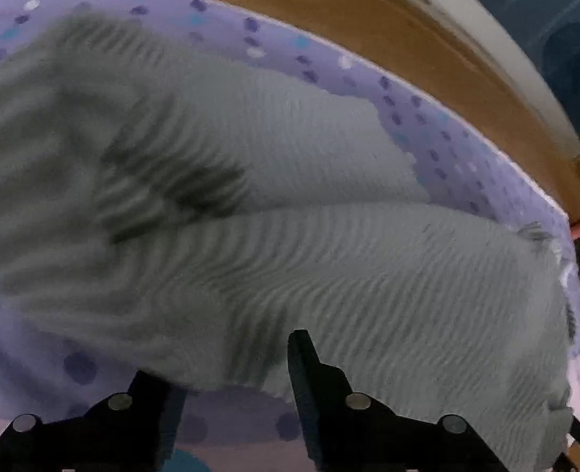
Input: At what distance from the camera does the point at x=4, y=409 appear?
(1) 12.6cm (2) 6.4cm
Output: 2
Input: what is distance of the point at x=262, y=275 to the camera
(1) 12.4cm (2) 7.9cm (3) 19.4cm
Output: 1
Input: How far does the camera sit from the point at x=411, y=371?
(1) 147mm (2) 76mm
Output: 1
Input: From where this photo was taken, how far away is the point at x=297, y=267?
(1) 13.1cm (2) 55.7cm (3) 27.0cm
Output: 1
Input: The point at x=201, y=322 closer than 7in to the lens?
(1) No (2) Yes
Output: 2
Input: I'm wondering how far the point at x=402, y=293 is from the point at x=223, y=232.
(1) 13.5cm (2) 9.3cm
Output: 2
